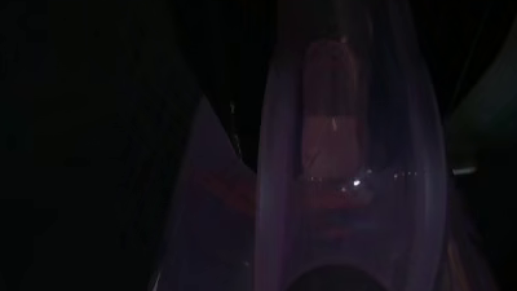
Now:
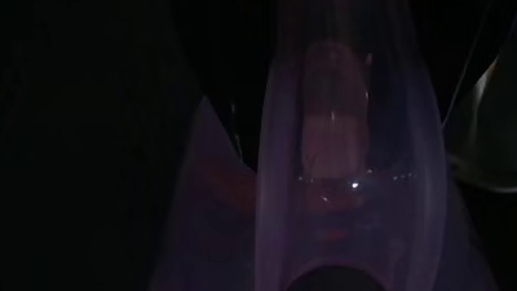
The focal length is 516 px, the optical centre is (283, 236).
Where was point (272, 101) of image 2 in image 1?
on the gripper
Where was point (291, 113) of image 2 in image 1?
on the gripper
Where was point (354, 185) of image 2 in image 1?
moved
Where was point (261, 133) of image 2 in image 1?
on the gripper
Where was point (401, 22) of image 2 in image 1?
on the gripper
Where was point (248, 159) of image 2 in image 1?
on the gripper
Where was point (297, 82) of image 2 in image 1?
on the gripper
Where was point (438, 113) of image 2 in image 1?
on the gripper
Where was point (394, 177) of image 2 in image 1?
on the gripper
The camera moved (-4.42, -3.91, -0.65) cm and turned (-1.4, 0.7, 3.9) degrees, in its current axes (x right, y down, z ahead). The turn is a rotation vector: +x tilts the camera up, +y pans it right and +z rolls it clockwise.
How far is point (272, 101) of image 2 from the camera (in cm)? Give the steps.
In image 1: it moves with the camera, so can't triangulate
Depth ≈ 7.0 cm
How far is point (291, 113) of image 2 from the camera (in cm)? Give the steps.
In image 1: it moves with the camera, so can't triangulate
Depth ≈ 7.3 cm
